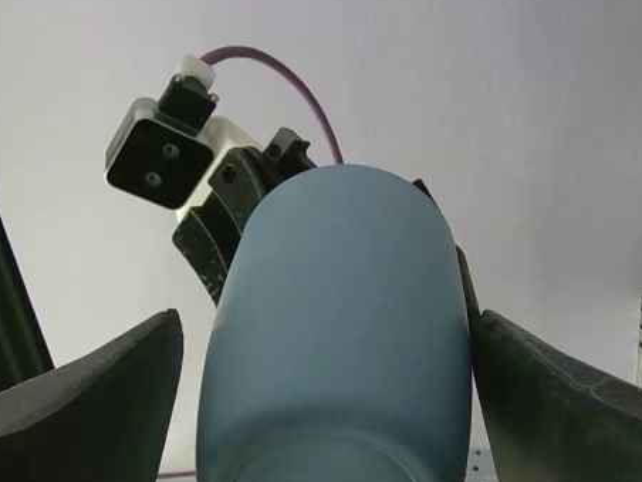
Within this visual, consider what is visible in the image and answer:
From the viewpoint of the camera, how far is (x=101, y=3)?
71.5 centimetres

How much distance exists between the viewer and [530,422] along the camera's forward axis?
10.1 centimetres

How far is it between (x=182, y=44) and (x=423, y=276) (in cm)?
68.4

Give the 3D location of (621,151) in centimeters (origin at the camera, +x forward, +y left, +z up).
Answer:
(72.9, -39.8, 11.9)

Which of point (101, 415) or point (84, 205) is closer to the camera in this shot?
point (101, 415)

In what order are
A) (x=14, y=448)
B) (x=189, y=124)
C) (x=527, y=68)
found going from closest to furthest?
(x=14, y=448), (x=189, y=124), (x=527, y=68)

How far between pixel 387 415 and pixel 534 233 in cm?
73.9

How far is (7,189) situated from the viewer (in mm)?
801

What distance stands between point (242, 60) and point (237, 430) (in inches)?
27.01

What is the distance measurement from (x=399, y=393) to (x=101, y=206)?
77.7 centimetres

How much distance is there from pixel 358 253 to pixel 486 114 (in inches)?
26.04

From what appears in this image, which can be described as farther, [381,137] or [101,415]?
[381,137]

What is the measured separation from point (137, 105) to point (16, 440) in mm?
225

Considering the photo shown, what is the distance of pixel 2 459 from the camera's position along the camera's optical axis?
6.4 cm

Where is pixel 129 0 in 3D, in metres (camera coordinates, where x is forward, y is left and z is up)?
(0.711, 0.240, 0.302)

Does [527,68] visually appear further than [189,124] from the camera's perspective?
Yes

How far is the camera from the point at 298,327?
0.109 meters

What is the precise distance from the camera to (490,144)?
0.740 metres

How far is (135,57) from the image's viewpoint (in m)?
0.733

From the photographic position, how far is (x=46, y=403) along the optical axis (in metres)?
0.084

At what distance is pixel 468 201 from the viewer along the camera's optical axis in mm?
767

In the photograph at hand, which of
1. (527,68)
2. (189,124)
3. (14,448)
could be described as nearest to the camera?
(14,448)

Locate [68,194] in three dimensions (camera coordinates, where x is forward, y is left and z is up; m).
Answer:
(0.797, 0.359, 0.066)
